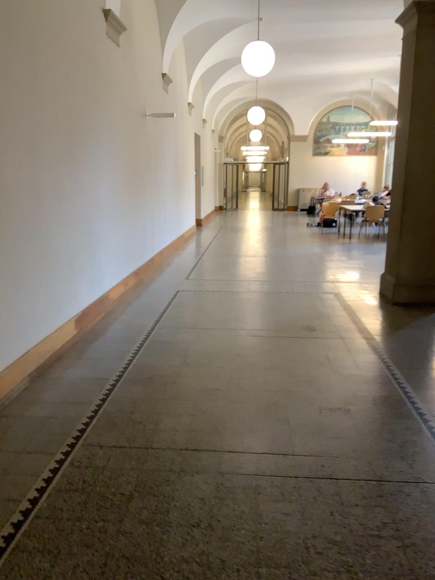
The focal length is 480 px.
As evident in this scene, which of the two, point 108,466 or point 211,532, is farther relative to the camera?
point 108,466

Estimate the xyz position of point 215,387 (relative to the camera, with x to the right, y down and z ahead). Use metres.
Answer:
(-0.01, 0.75, 3.50)

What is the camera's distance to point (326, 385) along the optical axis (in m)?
3.55

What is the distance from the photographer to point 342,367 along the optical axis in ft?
12.8

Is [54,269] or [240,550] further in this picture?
[54,269]

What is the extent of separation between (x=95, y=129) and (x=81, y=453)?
3333mm

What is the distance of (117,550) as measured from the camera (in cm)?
192

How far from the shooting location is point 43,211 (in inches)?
149

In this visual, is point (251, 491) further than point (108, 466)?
No

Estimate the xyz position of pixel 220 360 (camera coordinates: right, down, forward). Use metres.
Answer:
(0.03, 0.64, 4.01)

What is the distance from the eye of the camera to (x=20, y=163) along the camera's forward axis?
3438mm

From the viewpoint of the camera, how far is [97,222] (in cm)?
492

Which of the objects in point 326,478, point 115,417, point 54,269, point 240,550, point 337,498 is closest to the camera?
point 240,550

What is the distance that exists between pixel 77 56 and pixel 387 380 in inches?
154

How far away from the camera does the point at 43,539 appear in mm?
2002

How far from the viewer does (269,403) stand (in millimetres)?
3254

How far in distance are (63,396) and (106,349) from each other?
97 centimetres

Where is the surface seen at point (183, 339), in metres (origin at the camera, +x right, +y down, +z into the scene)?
(-0.31, 0.52, 4.47)

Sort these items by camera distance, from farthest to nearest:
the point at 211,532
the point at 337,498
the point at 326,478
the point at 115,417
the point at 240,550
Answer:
the point at 115,417 → the point at 326,478 → the point at 337,498 → the point at 211,532 → the point at 240,550

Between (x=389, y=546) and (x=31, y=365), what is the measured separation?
2839 millimetres

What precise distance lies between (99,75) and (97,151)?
32.0 inches

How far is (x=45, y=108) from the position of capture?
381cm

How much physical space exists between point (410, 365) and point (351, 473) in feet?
5.51
